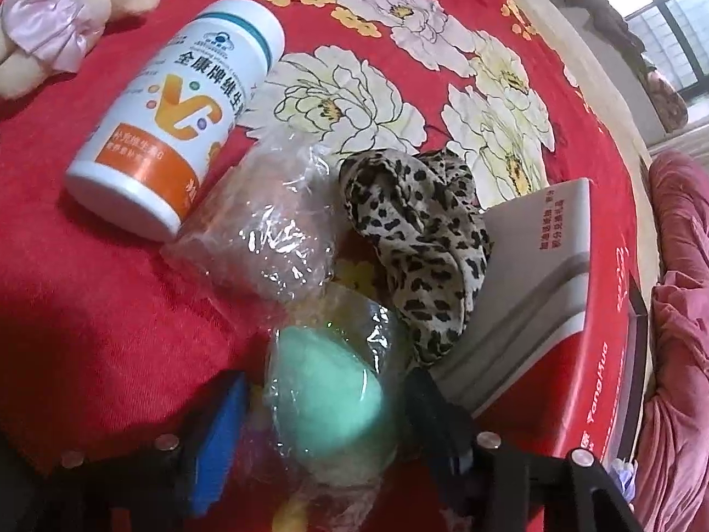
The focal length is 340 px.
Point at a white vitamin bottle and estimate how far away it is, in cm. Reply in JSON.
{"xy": [180, 118], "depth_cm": 9.1}
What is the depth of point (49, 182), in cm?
9.8
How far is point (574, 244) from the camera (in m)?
0.104
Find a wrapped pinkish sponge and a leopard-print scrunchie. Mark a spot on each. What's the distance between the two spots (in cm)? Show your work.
Wrapped pinkish sponge: at (262, 233), depth ≈ 10.2 cm
Leopard-print scrunchie: at (420, 239), depth ≈ 11.5 cm
Difference across the image ≈ 5.3 cm
Depth difference = 11.5 − 10.2 = 1.3 cm
Straight-line distance = √(difference across the image² + depth difference²) = √(5.3² + 1.3²) = 5.5 cm
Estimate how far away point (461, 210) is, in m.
0.113
